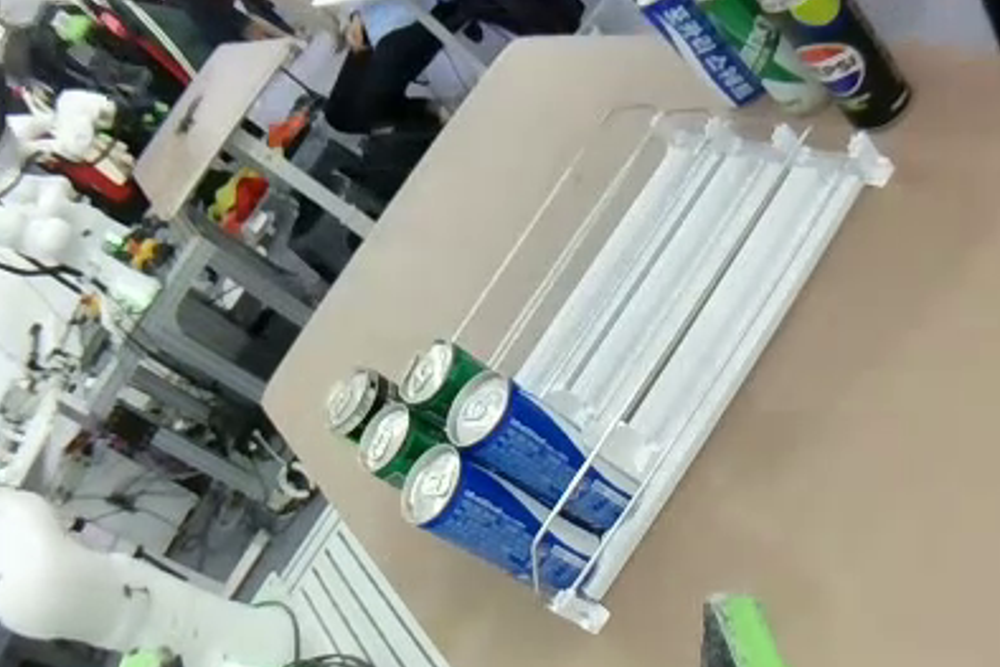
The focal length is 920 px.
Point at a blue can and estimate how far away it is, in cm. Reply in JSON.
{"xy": [453, 498], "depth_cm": 52.9}
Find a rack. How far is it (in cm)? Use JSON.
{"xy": [656, 305], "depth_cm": 69.6}
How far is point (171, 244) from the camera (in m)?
2.672
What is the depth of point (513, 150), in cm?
101.4
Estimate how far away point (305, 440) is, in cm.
101.7
